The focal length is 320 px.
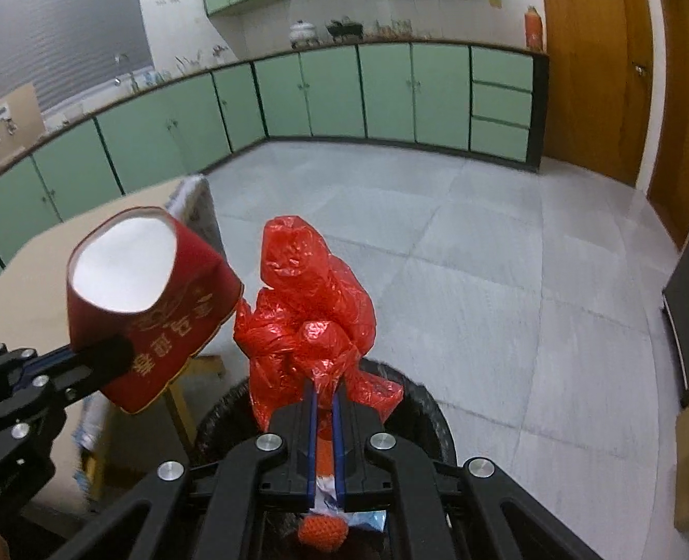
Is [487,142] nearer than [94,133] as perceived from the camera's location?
No

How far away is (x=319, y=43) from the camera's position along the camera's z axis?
206.4 cm

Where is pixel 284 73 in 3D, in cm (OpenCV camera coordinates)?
(-42.5, -158.8, 204.6)

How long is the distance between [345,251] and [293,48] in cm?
189.1

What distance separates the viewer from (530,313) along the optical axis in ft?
2.869

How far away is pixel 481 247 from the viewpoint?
1.145 m

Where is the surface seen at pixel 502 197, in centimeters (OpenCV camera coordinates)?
(81.0, -42.9, 145.7)

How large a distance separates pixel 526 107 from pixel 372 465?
2048mm

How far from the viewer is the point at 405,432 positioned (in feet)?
1.335

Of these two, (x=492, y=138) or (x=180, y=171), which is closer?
(x=492, y=138)

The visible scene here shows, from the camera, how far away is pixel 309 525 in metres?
0.362

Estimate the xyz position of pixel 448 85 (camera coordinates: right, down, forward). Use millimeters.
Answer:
(652, -1189, 1617)

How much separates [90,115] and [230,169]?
1.113m

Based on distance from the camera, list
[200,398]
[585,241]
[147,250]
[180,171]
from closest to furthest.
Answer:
[147,250], [200,398], [585,241], [180,171]

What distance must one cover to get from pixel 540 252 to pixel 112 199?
223.5cm

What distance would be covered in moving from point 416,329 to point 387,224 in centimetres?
56.5

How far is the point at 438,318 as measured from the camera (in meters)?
0.900

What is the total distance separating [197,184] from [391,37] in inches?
72.80

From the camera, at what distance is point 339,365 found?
0.397ft

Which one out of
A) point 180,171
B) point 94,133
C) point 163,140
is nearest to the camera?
point 94,133

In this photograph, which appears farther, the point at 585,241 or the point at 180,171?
the point at 180,171

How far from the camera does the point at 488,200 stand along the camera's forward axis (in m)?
1.422

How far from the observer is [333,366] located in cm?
11.9
